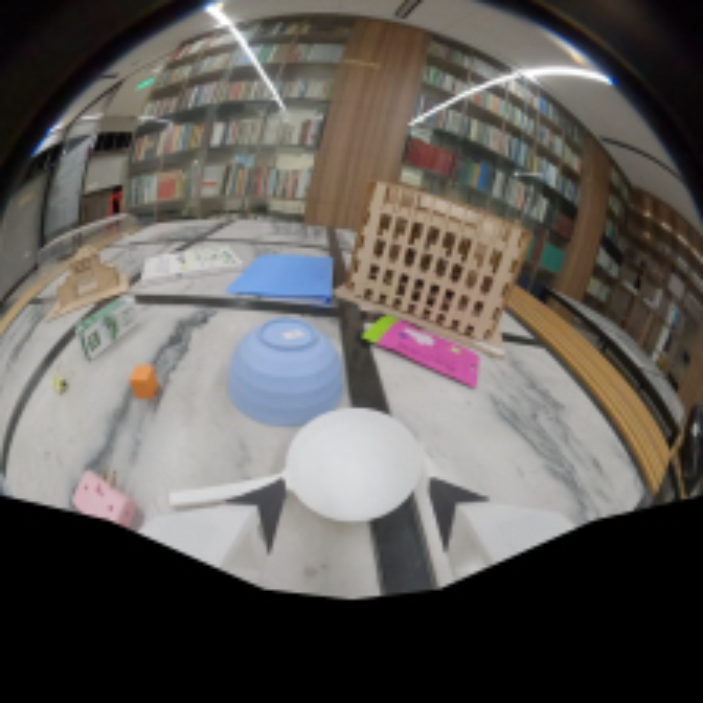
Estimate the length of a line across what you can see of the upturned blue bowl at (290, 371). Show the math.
Real span ≈ 11.8 cm
Edge pixels: (285, 318), (285, 425)
Span in pixels = 425 - 318 = 107 px
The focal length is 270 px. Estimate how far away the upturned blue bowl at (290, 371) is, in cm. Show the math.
Distance = focal length * real span / span in pixels = 270 * 11.8 / 107 = 29.8 cm
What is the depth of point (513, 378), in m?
0.457
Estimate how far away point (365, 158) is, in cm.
178.7
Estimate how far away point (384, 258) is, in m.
0.532
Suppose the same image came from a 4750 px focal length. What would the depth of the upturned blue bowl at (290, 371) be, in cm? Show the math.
Distance = focal length * real span / span in pixels = 4750 * 11.8 / 107 = 523.8 cm
